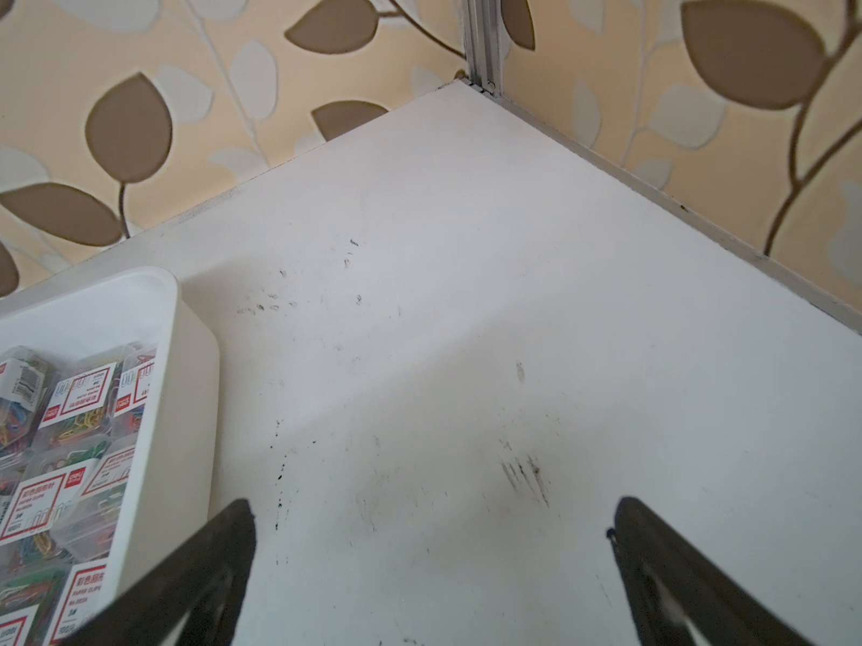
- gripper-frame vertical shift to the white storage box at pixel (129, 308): 3.3 centimeters down
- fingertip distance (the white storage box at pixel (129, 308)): 30.9 centimeters
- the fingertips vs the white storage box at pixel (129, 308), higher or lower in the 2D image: lower
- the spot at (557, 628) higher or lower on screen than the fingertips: lower
